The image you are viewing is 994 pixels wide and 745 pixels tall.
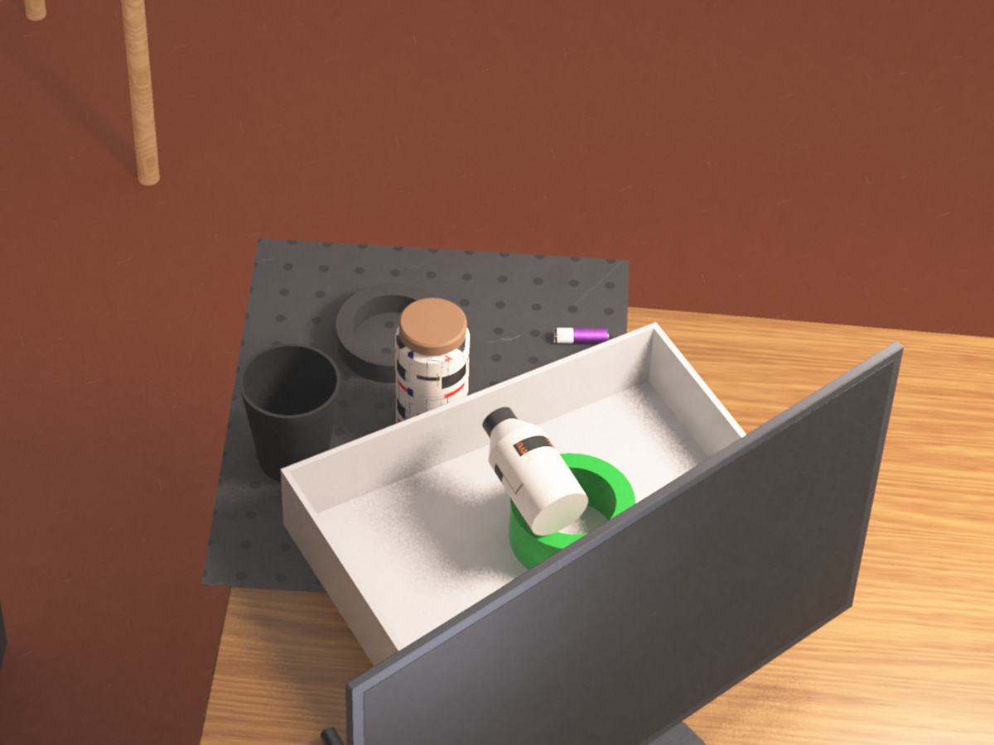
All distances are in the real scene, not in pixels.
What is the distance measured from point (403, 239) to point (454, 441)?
115.9 centimetres

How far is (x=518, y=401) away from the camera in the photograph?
2481 millimetres

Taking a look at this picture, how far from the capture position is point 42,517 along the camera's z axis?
10.741ft

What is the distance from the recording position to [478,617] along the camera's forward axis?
1876 millimetres

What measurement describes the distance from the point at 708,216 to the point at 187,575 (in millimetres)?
892

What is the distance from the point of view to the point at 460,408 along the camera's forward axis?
244.5cm

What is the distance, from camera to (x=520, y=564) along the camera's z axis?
7.911 feet

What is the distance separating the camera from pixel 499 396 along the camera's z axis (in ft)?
8.077

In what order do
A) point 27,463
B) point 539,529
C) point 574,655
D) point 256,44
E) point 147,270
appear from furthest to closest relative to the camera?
point 256,44
point 147,270
point 27,463
point 539,529
point 574,655

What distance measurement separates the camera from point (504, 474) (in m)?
2.363

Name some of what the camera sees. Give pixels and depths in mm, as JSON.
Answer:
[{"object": "jar", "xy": [430, 357], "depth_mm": 2409}, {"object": "bottle", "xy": [533, 473], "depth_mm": 2346}]

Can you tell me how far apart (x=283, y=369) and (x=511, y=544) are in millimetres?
258

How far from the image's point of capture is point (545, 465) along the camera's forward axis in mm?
2349

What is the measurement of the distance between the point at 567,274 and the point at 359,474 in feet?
1.132

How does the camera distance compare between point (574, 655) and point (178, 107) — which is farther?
point (178, 107)

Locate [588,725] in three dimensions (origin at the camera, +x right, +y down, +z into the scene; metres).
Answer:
(0.070, 0.269, 2.093)

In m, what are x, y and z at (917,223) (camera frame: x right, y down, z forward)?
(0.558, -0.198, 3.653)

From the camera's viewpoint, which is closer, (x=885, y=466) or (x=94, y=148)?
(x=885, y=466)
